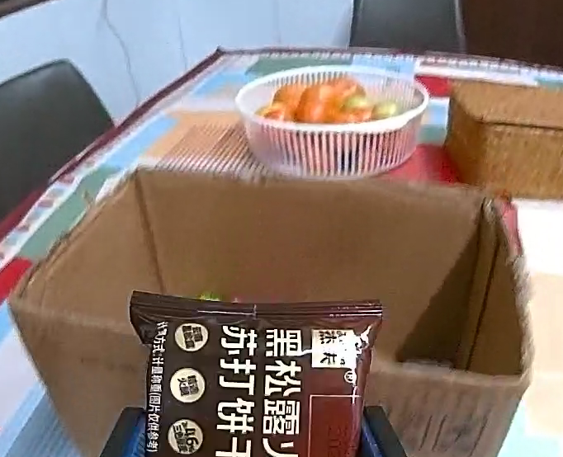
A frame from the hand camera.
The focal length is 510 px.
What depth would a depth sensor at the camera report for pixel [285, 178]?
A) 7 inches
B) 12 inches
B
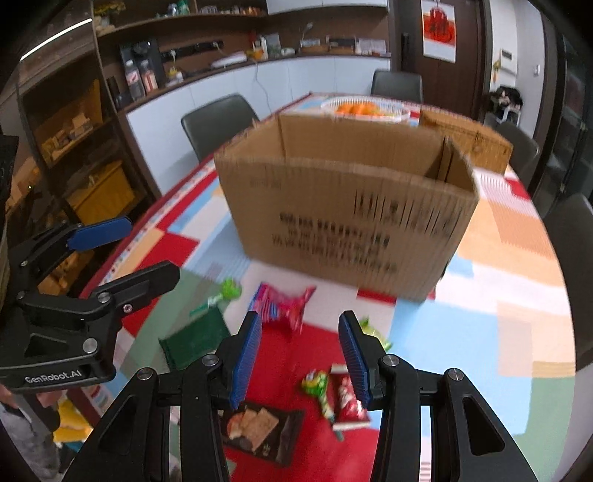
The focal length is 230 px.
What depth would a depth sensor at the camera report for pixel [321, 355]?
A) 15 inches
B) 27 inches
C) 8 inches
C
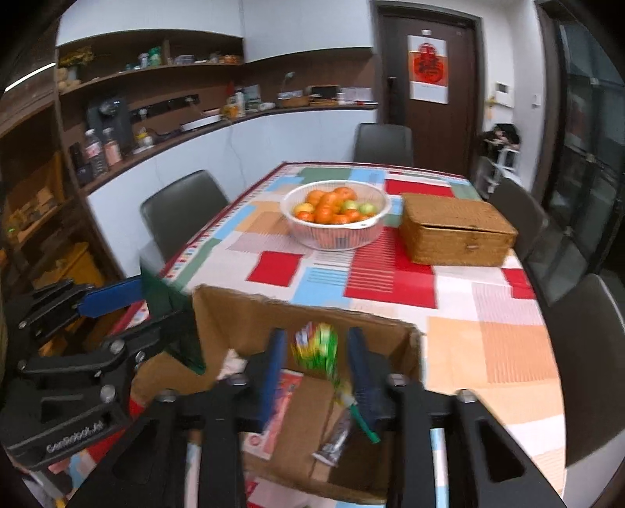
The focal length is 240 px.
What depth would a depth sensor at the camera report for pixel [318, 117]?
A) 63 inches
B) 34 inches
A
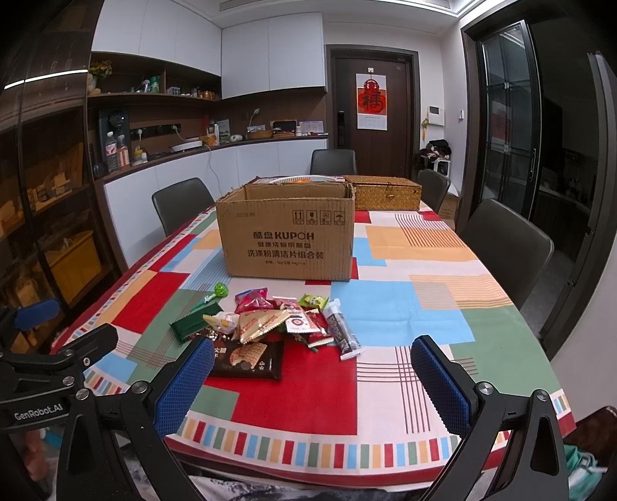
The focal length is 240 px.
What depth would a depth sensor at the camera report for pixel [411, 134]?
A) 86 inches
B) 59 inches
A
